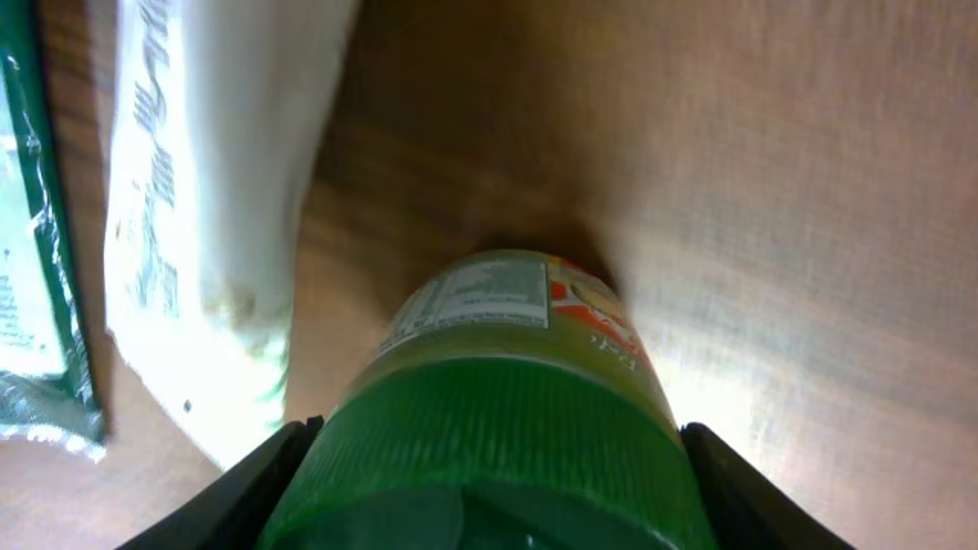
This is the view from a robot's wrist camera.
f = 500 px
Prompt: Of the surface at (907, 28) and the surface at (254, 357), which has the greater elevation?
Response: surface at (254, 357)

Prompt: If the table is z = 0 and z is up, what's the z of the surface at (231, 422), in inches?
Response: 1.4

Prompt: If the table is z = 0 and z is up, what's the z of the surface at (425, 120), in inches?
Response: 0.0

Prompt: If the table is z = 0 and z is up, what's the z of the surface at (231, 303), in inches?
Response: 1.7

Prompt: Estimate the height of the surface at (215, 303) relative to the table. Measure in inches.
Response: 1.7

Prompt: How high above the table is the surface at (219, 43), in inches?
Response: 1.8

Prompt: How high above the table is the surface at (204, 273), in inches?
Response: 1.8

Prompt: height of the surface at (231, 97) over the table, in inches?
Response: 1.7

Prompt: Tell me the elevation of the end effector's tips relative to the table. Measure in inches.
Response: 2.0

